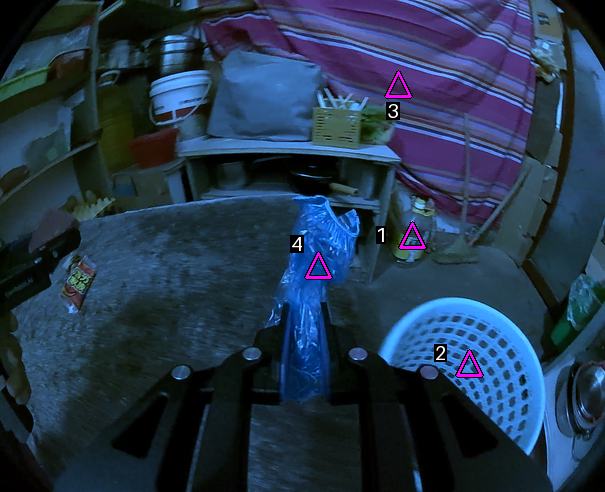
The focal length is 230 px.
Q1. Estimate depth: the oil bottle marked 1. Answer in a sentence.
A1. The oil bottle marked 1 appears at a camera distance of 98 cm.

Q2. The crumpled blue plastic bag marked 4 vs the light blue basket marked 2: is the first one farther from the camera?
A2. Nope.

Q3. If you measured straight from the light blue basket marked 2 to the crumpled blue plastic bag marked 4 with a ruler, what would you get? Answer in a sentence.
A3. The real-world distance between the light blue basket marked 2 and the crumpled blue plastic bag marked 4 is approximately 34 cm.

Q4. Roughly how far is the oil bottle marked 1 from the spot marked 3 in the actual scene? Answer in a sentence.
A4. The estimated distance from the spot marked 3 to the oil bottle marked 1 is 71 cm.

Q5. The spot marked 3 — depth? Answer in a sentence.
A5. The spot marked 3 appears at a camera distance of 80 cm.

